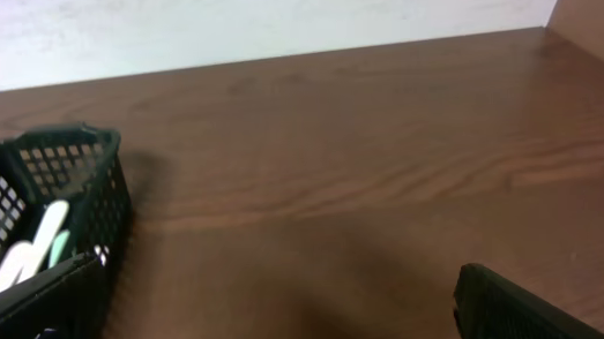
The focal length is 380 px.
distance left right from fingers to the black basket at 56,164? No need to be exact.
That's 8 in left.
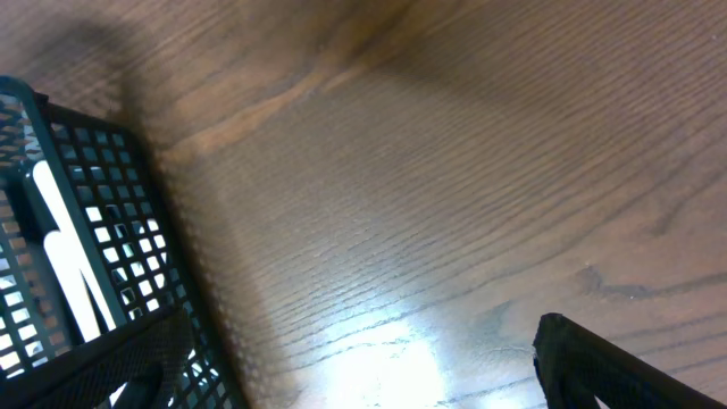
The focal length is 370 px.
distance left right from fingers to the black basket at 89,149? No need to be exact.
That's 6 in left.
